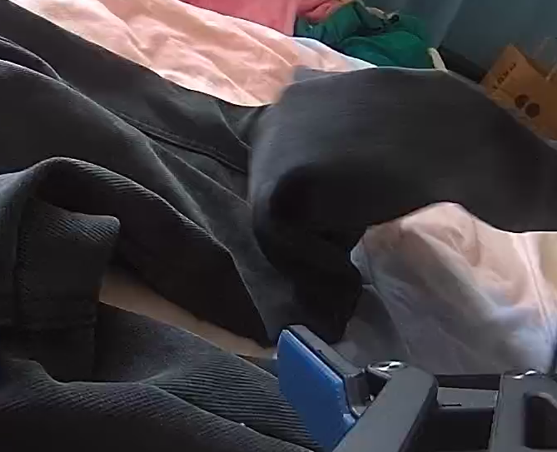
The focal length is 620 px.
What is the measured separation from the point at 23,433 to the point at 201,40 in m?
0.486

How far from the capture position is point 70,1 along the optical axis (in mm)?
468

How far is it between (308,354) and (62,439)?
0.060 m

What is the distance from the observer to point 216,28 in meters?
0.580

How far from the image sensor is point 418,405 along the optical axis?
0.309 feet

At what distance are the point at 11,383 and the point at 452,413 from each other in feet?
0.320

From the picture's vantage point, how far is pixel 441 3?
1.787m

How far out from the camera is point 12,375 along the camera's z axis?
134 mm

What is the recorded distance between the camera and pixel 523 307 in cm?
47.3

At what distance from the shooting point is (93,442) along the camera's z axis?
0.444ft

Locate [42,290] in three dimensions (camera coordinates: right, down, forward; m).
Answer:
(-0.065, 0.019, 0.165)

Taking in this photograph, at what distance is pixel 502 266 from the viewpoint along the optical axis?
1.683ft

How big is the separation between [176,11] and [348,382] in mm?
521

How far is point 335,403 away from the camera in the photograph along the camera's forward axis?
11.5 cm

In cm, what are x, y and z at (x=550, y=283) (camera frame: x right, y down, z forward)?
(25.4, 5.5, 53.8)

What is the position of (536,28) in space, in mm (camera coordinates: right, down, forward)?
(900, -635, 1913)

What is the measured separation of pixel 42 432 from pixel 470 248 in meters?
0.431
